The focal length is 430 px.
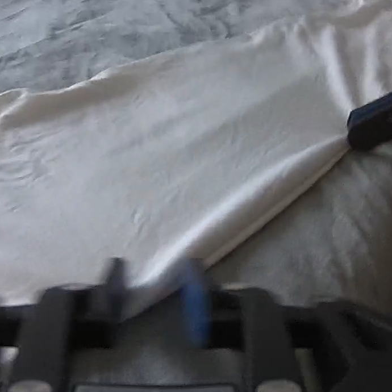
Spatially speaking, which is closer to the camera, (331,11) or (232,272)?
(232,272)

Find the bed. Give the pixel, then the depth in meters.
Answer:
[357, 222], 0.197 meters

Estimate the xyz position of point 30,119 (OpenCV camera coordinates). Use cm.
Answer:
(-10.1, -4.6, 24.3)

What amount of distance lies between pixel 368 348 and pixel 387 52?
1.009 ft

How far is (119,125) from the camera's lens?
0.24 m

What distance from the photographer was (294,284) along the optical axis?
0.563 ft

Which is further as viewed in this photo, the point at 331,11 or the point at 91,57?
the point at 331,11

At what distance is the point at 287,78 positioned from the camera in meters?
0.28

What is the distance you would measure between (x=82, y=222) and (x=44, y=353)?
12.3 centimetres

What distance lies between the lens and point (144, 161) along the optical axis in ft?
0.72

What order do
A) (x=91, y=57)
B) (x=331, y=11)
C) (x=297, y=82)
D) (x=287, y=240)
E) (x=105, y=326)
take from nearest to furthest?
(x=105, y=326) → (x=287, y=240) → (x=297, y=82) → (x=91, y=57) → (x=331, y=11)

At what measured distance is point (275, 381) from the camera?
67 millimetres

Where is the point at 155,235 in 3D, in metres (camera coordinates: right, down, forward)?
(-0.018, 0.017, 0.185)

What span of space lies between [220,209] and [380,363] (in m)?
0.13

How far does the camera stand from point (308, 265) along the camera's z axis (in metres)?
0.18

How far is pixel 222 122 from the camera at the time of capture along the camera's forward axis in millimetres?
242

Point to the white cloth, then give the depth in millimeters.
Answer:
(74,177), 209 millimeters

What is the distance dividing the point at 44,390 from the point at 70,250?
4.75 inches

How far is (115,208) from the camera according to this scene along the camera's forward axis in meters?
0.20
